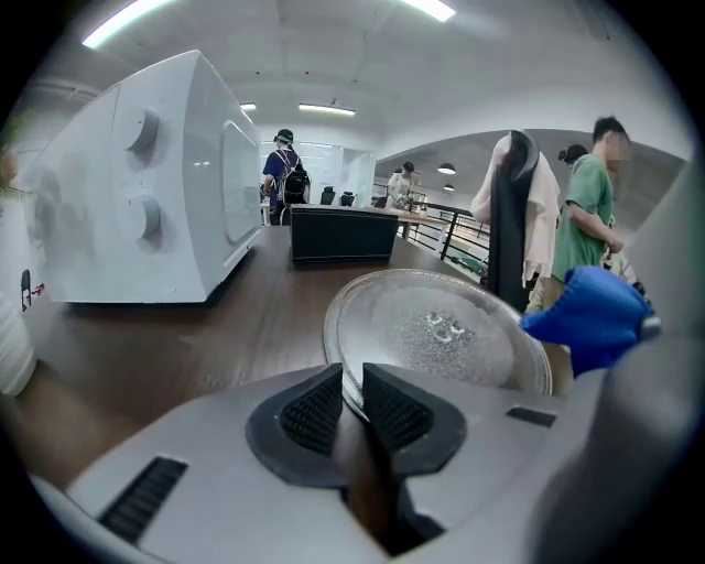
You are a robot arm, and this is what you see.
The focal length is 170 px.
how far away is the plate seen at (440, 332) from the camera in this shot
(Unit: cm)
=> Depth: 15.8 centimetres.
Of the spot at pixel (347, 401) and the spot at pixel (453, 300), which is a longer way from the camera?
=> That's the spot at pixel (453, 300).
What's the straight distance from the plate seen at (440, 332) over to the spot at pixel (453, 300)? (Unit: cm)
=> Straight line: 7.5 centimetres.
